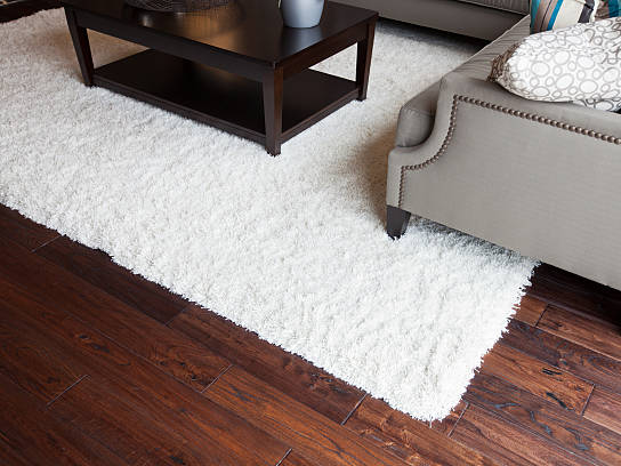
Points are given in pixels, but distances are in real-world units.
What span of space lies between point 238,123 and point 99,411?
1.47 meters

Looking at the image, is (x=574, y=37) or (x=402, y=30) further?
(x=402, y=30)

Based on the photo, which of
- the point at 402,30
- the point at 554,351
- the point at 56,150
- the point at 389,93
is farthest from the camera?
the point at 402,30

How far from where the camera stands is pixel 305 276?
1882 mm

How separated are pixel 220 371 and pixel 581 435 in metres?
0.95

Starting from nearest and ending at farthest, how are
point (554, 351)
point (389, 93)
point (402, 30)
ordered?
1. point (554, 351)
2. point (389, 93)
3. point (402, 30)

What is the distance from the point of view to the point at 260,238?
2.04 m

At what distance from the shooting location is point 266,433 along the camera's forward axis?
4.72 feet

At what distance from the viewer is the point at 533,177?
1.63 meters

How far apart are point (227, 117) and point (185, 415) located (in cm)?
153

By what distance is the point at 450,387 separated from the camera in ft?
5.08

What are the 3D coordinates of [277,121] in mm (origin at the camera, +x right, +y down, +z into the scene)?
(-135, -464, 2421)

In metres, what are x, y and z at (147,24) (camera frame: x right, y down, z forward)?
(-0.71, -0.90, 2.53)

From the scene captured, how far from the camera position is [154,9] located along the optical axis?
2683mm

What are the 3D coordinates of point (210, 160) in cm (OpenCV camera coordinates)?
(-42, -30, 244)

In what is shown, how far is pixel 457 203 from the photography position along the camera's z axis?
1.83 m

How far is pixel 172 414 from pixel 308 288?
1.89 ft

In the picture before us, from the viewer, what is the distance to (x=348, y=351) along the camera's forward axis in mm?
1634

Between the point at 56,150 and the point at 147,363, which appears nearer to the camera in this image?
the point at 147,363

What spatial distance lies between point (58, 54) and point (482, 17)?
2.40 metres

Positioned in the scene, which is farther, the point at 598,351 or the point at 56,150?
the point at 56,150

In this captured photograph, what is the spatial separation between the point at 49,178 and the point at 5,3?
242cm

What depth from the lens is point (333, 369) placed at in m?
1.59
